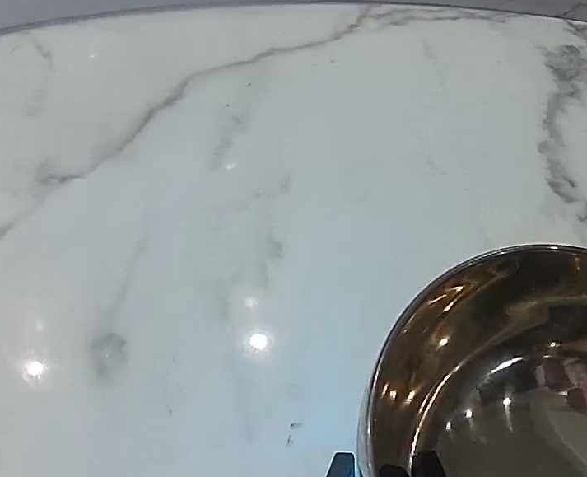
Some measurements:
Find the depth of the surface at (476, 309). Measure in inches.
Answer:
5.8 inches
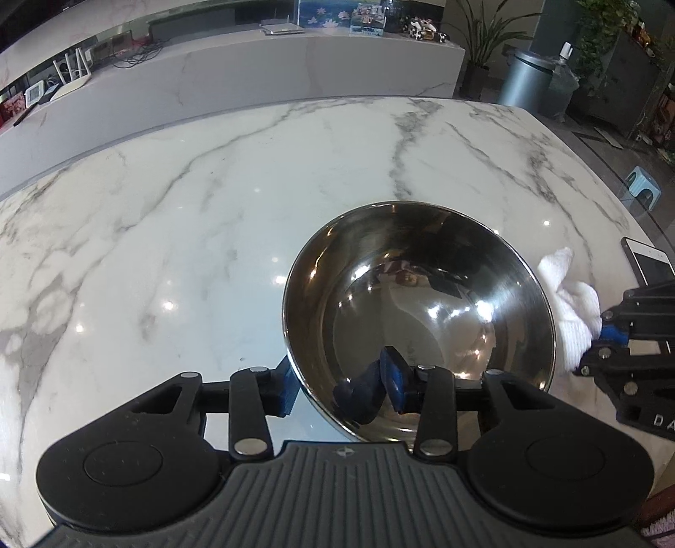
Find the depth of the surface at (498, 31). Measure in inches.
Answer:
42.2 inches
